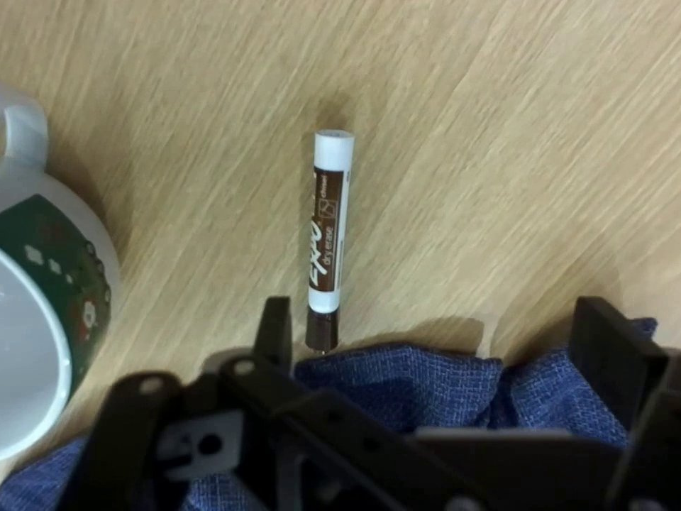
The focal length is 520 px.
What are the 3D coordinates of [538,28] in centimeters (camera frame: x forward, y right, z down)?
(22.5, 8.5, -9.7)

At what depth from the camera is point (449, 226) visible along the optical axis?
264 mm

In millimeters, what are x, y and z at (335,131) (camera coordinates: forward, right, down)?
(232, -2, -55)

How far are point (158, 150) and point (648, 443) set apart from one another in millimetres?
218

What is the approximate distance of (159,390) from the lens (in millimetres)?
105

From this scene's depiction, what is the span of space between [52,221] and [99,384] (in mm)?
136

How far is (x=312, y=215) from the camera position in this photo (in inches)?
9.30

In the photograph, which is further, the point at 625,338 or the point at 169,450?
the point at 625,338

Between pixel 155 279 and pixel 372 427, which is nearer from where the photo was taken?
pixel 372 427

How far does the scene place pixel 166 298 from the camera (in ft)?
0.892

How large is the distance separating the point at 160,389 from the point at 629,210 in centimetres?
24.8

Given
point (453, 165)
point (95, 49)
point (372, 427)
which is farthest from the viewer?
point (453, 165)

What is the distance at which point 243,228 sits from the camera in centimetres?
25.6

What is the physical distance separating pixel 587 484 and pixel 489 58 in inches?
7.54

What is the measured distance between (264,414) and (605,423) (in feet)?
0.839

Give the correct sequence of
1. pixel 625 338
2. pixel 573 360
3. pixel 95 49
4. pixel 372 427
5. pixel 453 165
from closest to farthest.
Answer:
pixel 372 427 → pixel 625 338 → pixel 573 360 → pixel 95 49 → pixel 453 165

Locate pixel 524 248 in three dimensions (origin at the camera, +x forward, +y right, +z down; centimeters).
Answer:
(27.3, 9.6, -0.4)

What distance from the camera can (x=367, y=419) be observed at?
3.62 inches

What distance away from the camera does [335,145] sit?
22.2 centimetres

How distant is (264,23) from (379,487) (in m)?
0.198

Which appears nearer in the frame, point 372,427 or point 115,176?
point 372,427

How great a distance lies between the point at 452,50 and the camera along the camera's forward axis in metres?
0.227

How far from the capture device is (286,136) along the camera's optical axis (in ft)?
0.781
